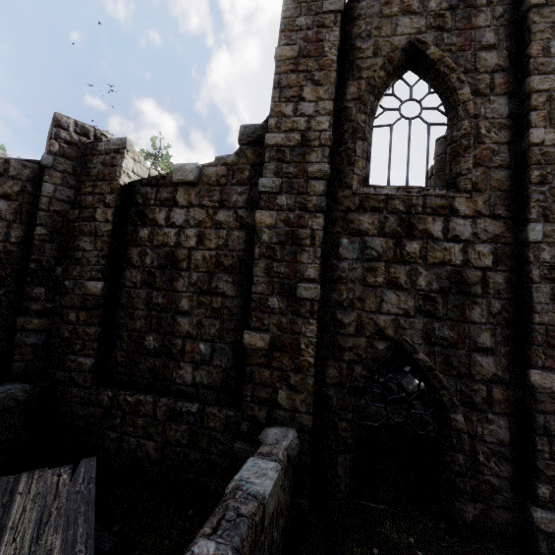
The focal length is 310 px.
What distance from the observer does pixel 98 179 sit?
23.8 feet

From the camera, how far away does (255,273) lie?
6.06 m

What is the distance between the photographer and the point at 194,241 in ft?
22.3

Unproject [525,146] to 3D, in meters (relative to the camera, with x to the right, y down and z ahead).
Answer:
(4.32, -2.29, 5.46)

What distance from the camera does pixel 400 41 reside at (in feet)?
20.7

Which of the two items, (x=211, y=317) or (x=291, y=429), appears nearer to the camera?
(x=291, y=429)

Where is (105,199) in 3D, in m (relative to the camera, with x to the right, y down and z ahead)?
(-3.97, -1.79, 7.12)

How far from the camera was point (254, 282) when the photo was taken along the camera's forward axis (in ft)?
19.8

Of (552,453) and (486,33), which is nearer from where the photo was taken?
(552,453)

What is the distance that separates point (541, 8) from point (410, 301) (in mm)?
5748

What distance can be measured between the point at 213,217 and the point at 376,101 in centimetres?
425

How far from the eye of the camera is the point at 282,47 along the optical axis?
21.3 ft

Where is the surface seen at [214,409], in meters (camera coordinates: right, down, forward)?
(-1.22, 2.54, 6.17)

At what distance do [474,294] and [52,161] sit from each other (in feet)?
30.2

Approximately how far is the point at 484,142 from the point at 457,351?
12.6 feet

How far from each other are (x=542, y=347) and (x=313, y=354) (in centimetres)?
357

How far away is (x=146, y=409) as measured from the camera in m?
6.46

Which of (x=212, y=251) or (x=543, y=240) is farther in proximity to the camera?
(x=212, y=251)

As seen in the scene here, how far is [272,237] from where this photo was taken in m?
6.05

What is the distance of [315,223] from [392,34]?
4.37m

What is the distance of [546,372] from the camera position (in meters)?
4.94
